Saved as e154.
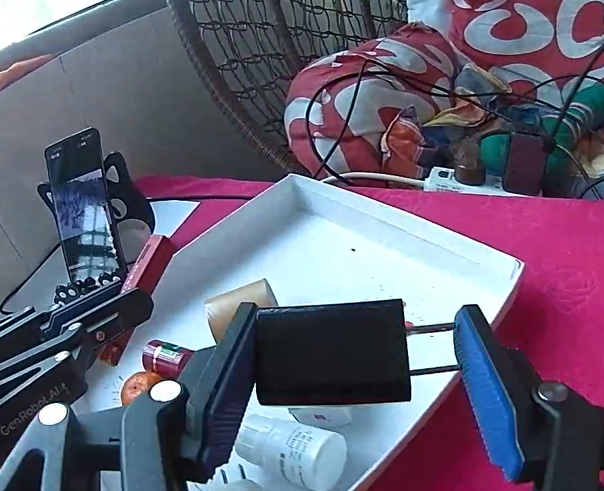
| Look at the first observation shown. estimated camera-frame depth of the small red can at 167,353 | 30 centimeters |
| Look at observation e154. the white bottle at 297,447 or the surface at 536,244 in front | the white bottle at 297,447 |
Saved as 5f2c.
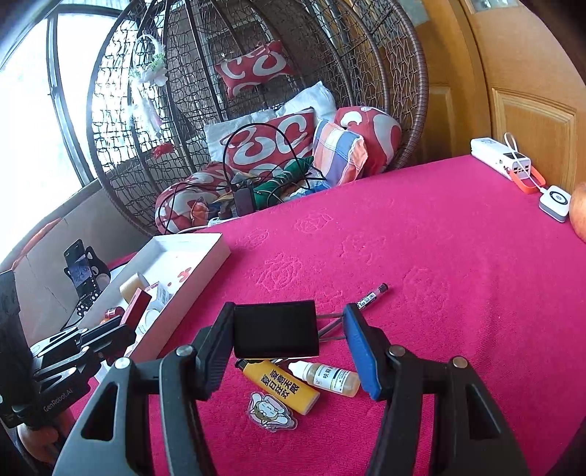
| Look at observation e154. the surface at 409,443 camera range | 22 centimeters |
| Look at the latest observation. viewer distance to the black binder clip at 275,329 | 11 centimeters |
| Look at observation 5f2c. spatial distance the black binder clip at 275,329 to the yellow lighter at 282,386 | 9 centimeters |
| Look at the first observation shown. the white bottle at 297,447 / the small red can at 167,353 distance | 14 centimeters |
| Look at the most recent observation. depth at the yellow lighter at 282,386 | 16 centimeters |
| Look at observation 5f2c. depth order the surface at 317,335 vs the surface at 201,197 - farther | the surface at 201,197 |
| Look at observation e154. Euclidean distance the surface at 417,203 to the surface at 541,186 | 13 centimeters |
